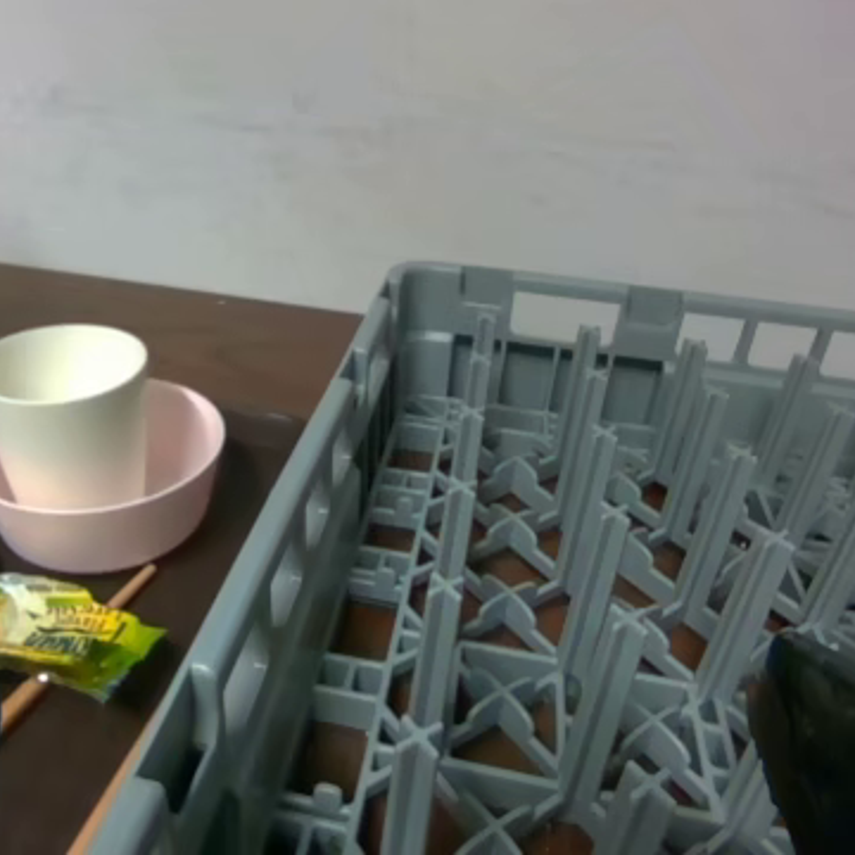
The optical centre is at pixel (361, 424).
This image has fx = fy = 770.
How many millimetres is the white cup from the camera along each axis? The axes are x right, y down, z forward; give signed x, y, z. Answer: (-140, -22, 359)
